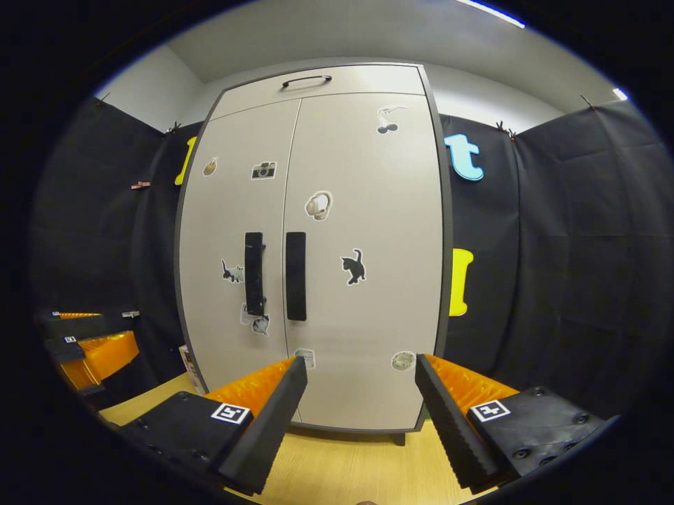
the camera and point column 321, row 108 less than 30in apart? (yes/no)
yes
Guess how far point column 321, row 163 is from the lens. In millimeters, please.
I'd say 340mm.
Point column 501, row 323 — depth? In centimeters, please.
82.7cm.
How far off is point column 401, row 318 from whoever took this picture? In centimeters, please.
The depth is 31.6cm.
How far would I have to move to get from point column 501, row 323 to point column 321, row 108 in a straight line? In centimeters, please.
Looks like 118.8cm.
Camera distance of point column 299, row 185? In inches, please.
13.6in, roughly.
